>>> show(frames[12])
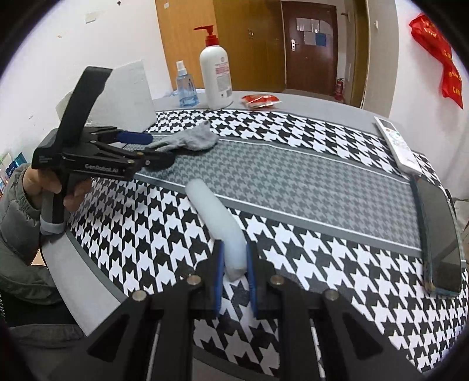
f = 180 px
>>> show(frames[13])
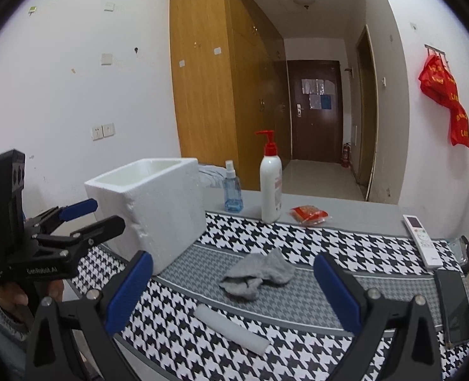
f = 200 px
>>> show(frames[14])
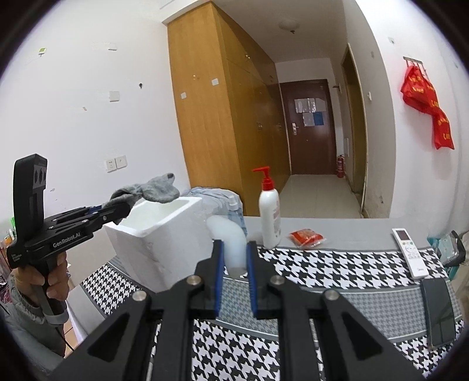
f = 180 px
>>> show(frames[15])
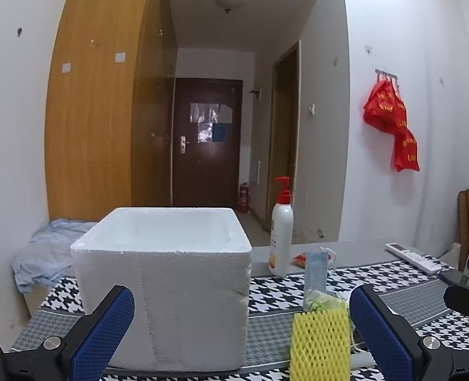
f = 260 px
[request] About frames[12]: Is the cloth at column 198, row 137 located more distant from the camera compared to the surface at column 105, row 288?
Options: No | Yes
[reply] Yes
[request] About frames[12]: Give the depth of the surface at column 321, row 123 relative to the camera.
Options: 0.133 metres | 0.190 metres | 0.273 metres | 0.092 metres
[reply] 0.273 metres
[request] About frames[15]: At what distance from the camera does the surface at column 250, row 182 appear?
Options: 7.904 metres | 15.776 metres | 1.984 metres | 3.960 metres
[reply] 3.960 metres
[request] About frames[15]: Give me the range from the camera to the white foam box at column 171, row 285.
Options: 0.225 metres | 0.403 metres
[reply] 0.225 metres
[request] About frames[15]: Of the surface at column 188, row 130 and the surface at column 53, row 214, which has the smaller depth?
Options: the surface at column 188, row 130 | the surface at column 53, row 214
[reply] the surface at column 53, row 214
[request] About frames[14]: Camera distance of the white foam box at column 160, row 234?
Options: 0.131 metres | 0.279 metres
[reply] 0.279 metres
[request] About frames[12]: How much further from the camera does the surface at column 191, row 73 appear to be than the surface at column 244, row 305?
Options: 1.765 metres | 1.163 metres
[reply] 1.163 metres
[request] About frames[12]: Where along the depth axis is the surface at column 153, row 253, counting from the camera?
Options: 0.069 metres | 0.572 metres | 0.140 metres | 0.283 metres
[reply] 0.140 metres
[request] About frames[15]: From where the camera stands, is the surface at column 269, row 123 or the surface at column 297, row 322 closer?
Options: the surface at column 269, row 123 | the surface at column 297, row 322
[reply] the surface at column 297, row 322
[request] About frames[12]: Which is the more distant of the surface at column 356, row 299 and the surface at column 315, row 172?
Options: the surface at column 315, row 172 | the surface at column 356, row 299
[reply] the surface at column 315, row 172
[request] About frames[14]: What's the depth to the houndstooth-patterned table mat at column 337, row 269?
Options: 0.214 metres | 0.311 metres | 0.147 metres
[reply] 0.311 metres
